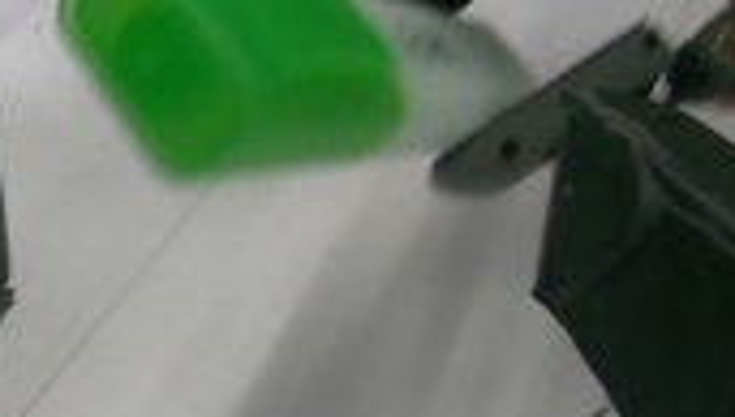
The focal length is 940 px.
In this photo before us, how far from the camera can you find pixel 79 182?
215 mm

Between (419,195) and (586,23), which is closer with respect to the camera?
(419,195)

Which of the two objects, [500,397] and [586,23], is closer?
[500,397]

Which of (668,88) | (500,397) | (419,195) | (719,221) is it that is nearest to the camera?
(719,221)

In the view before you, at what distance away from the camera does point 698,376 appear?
91mm

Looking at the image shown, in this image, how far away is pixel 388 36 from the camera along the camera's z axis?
5.36 inches

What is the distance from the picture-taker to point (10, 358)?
0.599 ft

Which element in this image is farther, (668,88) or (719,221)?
(668,88)

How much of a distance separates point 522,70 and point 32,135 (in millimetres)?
117

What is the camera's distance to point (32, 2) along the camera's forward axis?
0.243m

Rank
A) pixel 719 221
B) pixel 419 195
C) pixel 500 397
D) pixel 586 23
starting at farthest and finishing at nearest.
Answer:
pixel 586 23 > pixel 419 195 > pixel 500 397 > pixel 719 221

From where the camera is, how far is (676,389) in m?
0.095

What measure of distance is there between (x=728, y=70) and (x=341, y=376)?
0.334ft

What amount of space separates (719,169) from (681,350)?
0.018 metres

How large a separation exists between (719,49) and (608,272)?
0.069 metres

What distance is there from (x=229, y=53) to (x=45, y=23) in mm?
159

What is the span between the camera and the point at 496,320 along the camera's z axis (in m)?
0.240

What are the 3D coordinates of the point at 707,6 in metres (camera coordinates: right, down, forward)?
(0.122, -0.074, 0.370)

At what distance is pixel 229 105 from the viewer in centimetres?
10.2

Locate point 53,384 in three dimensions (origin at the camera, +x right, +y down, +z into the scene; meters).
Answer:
(-0.064, 0.036, 0.183)

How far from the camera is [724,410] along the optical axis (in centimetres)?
8.8

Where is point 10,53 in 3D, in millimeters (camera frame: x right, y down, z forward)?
(-92, -40, 230)

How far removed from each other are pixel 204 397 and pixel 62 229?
5.1 cm
